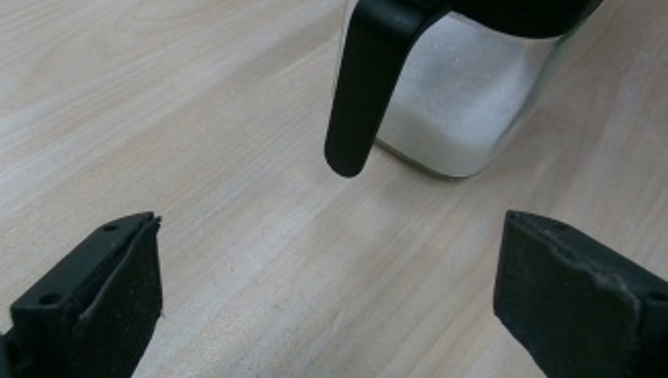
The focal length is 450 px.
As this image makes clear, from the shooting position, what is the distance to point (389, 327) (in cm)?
14.1

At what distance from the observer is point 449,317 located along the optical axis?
0.146 m

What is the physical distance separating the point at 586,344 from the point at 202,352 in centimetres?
9.9

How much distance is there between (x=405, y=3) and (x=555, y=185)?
0.108m

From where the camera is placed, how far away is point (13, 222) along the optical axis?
0.145m

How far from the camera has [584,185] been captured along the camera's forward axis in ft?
0.618

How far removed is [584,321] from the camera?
7.3cm

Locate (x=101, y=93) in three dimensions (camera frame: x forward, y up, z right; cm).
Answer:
(18.8, 4.2, -10.2)

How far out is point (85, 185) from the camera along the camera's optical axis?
0.519 ft

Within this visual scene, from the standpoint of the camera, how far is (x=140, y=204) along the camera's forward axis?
0.157 metres

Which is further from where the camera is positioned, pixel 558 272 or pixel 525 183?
pixel 525 183

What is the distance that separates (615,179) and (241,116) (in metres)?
0.157

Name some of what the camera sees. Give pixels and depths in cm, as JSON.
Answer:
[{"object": "jar", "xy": [463, 89], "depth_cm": 14.9}]

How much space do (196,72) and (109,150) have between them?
5.7cm

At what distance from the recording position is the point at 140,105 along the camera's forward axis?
18.6 centimetres

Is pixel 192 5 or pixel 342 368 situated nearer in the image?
pixel 342 368

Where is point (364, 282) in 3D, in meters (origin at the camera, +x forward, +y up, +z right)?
(0.150, -0.031, 0.010)
